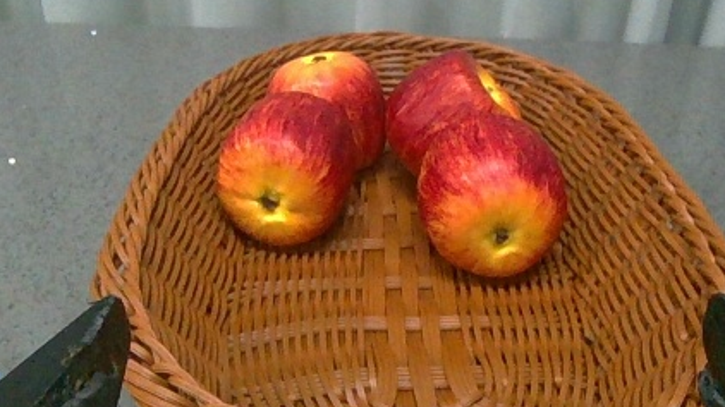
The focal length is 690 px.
How much lateral travel brings the tool tip in line with the red apple @ (287,153) (centimetres)? Tell me briefly. Answer: Best guess: 3.3 cm to the left.
What's the approach distance from the fingertips to the red apple @ (287,153) (centimetres)? Tell me briefly. Answer: Something like 18.6 cm.
